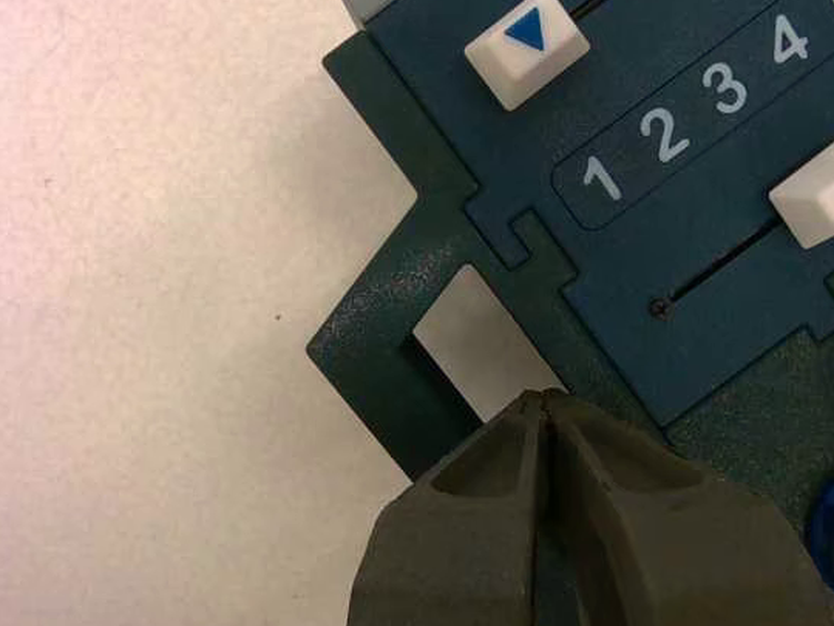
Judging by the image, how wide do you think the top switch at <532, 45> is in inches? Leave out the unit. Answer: 0.7
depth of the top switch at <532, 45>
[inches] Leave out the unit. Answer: 4.4
